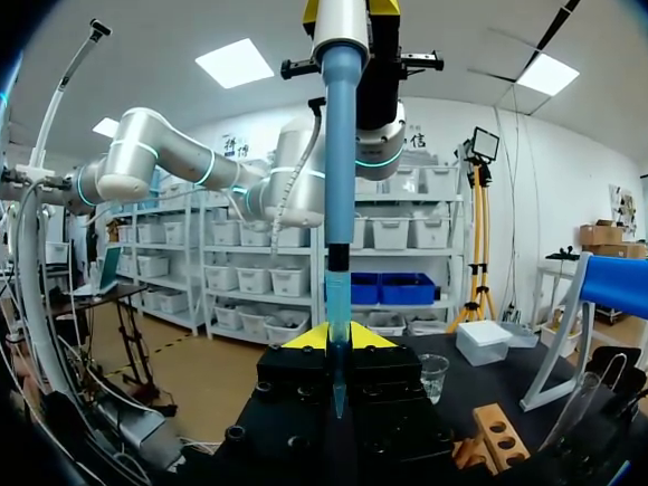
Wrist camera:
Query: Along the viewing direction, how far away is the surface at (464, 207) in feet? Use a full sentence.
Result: The surface at (464, 207) has a depth from the camera of 5.2ft.
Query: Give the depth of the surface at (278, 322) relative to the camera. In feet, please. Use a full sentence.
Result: From where the picture was taken, the surface at (278, 322) is about 6.5ft away.
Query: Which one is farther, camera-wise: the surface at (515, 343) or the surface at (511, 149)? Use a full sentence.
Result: Looking at the surface at (515, 343) and the surface at (511, 149), the one further back is the surface at (511, 149).
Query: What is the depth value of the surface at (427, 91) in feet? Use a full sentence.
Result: From the lens, the surface at (427, 91) is about 6.5ft away.
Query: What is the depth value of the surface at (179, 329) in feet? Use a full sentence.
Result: The camera is separated from the surface at (179, 329) by 7.3ft.
